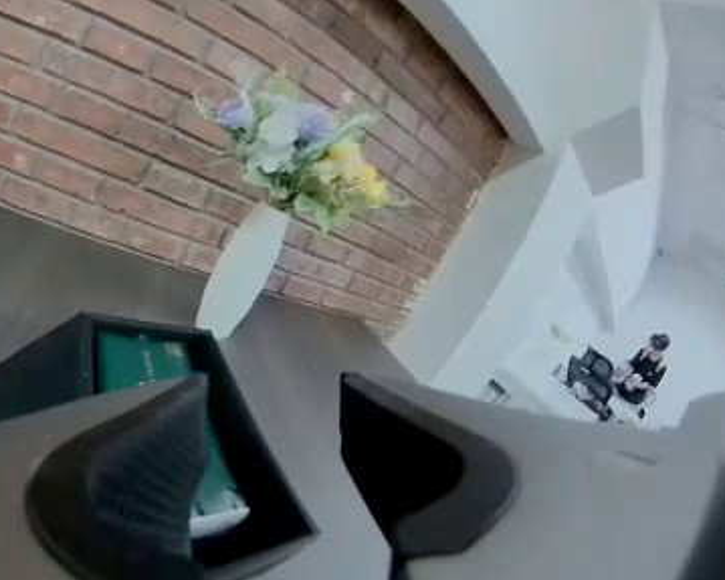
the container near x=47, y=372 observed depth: 5 inches
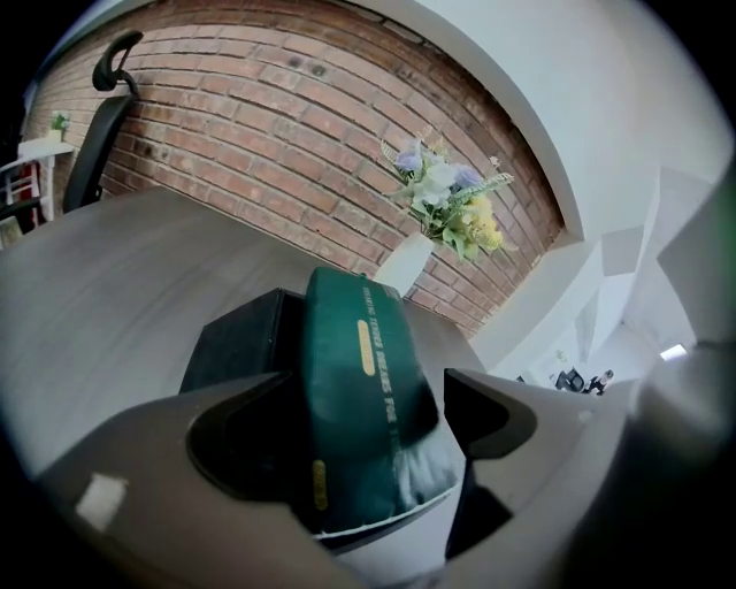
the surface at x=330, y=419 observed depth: 3 inches
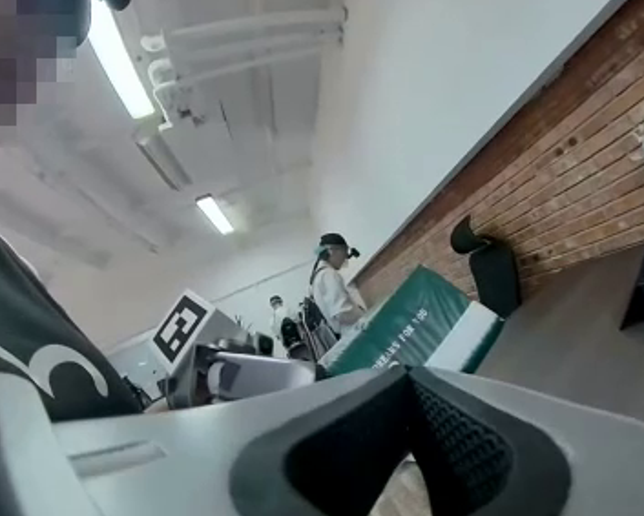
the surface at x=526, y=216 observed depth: 38 inches
